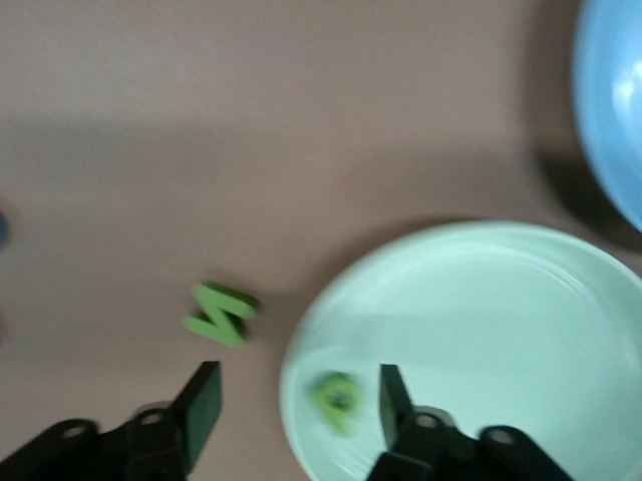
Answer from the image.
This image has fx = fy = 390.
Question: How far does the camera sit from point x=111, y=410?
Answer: 0.244 metres.

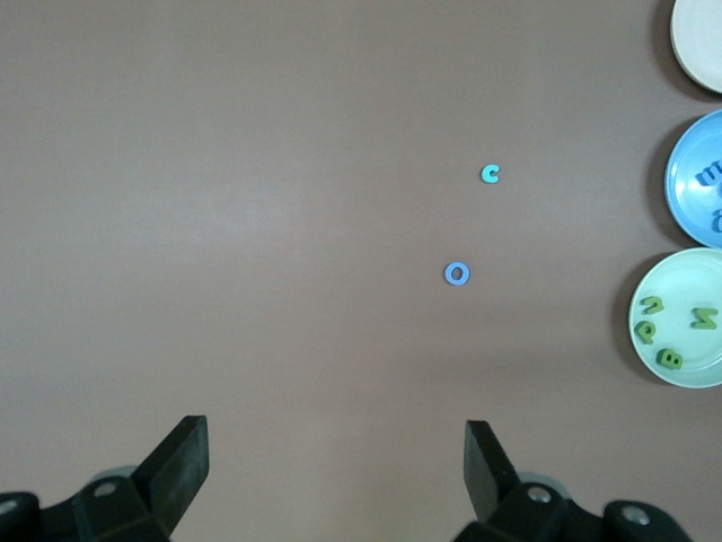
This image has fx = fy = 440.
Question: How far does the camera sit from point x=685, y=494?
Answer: 0.646 metres.

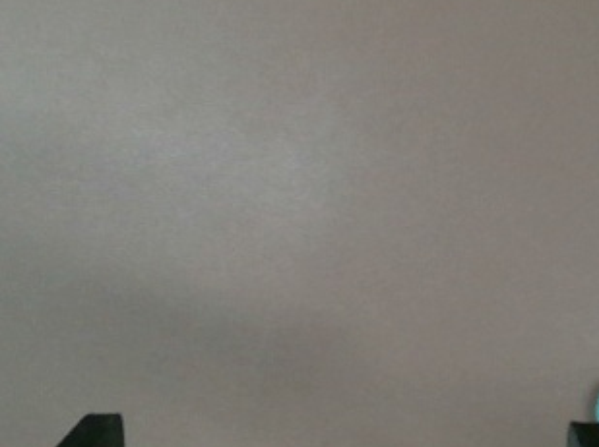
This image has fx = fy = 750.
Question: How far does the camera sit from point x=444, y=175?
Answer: 0.283 metres.

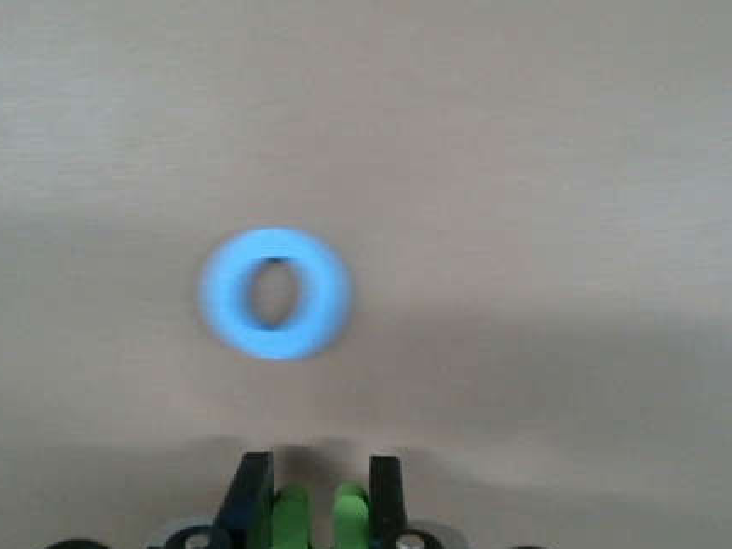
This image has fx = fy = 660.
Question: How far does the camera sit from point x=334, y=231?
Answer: 0.164 metres.

